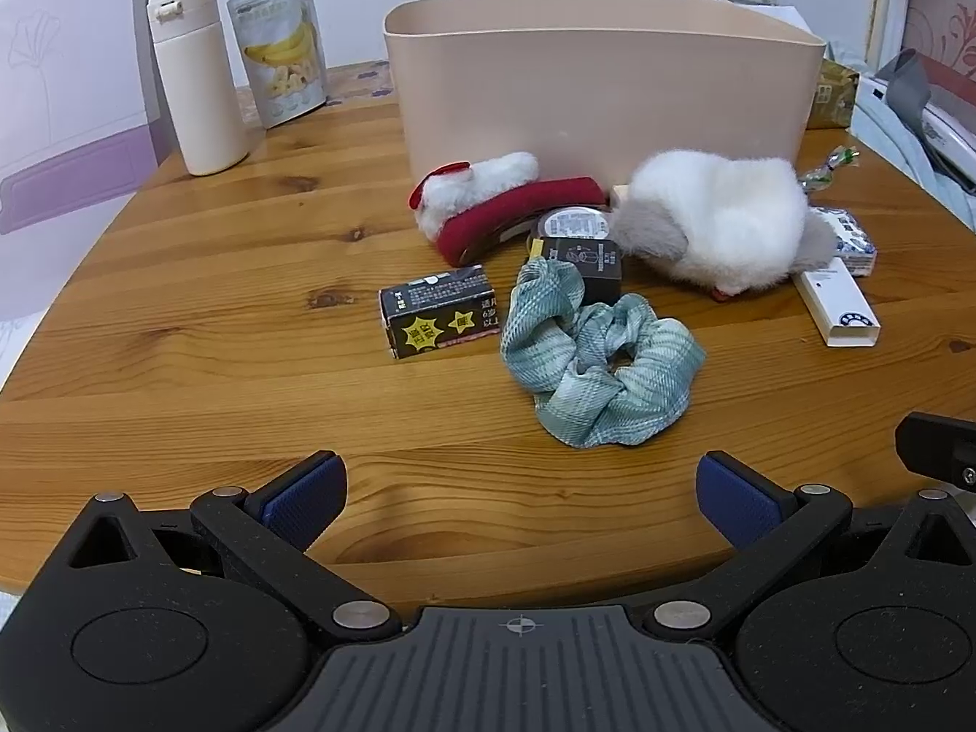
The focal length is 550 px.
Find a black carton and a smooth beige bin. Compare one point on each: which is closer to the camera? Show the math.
Black carton: at (440, 322), depth ~ 23.9 cm
Smooth beige bin: at (601, 82), depth ~ 27.5 cm
Depths: 23.9 < 27.5
Answer: black carton
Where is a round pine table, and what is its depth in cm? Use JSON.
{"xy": [160, 316], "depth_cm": 27.4}
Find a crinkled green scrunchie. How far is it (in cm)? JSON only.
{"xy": [597, 371], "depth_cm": 20.0}
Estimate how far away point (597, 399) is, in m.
0.195
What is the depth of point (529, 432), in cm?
21.1
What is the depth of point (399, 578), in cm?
16.4
